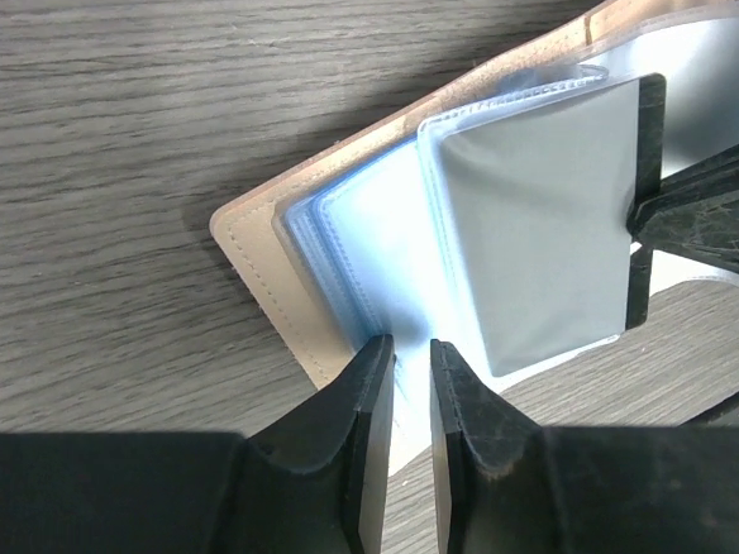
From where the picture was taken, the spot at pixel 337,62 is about 12.5 centimeters away.
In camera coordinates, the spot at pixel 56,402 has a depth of 12.4 centimeters.
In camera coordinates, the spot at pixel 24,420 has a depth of 12.3 centimeters.
